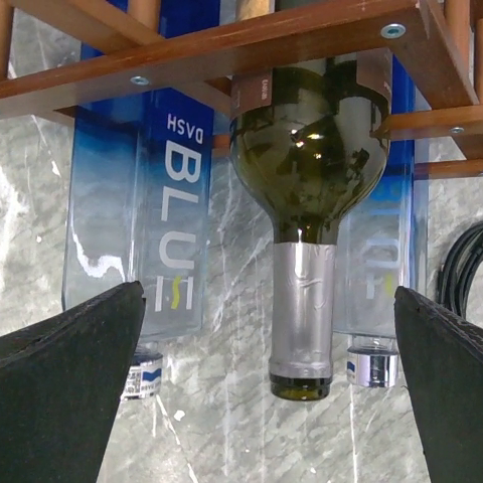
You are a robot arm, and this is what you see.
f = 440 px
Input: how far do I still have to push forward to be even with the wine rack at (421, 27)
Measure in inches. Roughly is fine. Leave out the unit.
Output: 2
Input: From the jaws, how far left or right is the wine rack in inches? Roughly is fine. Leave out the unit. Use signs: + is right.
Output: 2
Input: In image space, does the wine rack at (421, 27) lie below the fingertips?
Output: No
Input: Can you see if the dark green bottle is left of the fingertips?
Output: No
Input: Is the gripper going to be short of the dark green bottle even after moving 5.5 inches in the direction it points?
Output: No
